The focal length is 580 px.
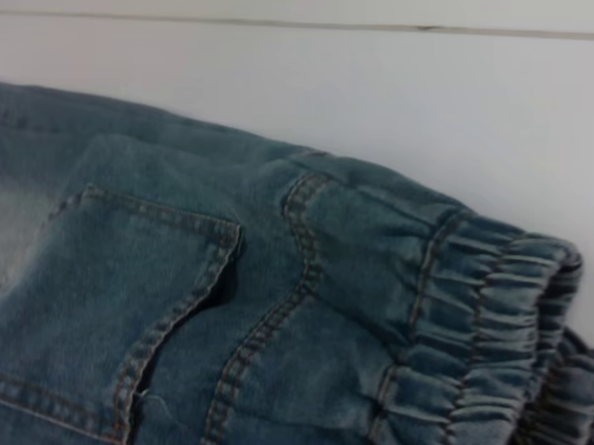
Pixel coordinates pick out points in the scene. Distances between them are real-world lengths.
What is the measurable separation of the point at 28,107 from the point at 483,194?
12.61 inches

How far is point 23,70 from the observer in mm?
467

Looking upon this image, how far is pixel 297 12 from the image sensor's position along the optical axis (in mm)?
377

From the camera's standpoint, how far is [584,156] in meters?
0.254

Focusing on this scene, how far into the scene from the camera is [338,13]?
36.2 cm

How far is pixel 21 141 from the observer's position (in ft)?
1.326

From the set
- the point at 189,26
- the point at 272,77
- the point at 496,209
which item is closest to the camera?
the point at 496,209

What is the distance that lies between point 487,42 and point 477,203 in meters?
0.099

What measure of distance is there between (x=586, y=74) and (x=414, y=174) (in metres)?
0.093

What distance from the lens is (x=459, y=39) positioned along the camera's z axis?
31.6 centimetres

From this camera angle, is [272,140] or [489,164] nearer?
[489,164]

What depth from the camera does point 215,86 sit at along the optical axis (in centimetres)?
37.0

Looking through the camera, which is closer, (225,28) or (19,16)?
(225,28)

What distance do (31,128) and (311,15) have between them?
20.7 cm

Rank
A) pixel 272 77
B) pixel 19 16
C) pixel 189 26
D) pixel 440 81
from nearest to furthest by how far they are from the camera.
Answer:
pixel 440 81 → pixel 272 77 → pixel 189 26 → pixel 19 16

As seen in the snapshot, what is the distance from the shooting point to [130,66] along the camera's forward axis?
16.41 inches

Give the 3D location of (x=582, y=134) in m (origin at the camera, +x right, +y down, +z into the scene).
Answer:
(0.127, -0.039, 0.260)

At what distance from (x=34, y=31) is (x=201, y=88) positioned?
213 mm

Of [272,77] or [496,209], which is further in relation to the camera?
[272,77]

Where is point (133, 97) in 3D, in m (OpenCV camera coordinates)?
(-0.110, -0.085, 0.396)

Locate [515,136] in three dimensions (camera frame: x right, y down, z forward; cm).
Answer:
(10.2, -4.0, 27.2)

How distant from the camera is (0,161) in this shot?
40.2 cm

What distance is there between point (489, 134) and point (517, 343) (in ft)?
0.355
